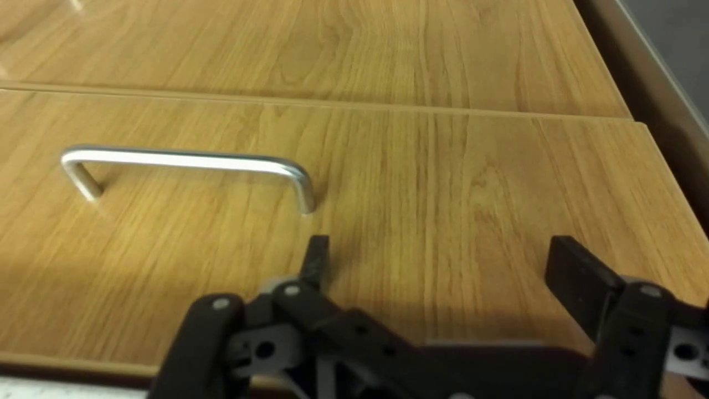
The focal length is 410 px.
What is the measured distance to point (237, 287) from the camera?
0.540 ft

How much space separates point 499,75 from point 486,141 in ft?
0.254

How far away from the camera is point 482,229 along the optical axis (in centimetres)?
18.3

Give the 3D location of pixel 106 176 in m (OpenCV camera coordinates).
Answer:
(-0.123, -0.012, 0.200)

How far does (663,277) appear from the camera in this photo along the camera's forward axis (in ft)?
0.561

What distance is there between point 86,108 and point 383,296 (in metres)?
0.202

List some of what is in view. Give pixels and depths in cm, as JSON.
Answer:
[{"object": "door panel", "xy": [387, 49], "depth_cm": 28.9}, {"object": "drawer", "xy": [415, 183], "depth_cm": 20.0}]

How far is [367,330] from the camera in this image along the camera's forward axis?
9.2 cm

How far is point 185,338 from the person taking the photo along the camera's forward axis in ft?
0.314

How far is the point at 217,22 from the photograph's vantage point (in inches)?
12.03

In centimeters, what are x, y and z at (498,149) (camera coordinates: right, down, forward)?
(7.6, -2.7, 21.6)

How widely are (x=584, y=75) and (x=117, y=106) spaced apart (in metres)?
0.294

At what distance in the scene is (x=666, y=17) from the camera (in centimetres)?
30.3

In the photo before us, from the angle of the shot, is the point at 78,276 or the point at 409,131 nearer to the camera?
the point at 78,276

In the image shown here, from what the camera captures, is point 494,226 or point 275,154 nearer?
point 494,226

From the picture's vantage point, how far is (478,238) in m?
0.180

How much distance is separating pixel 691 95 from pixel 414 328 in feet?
0.737

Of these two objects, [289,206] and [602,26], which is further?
[602,26]
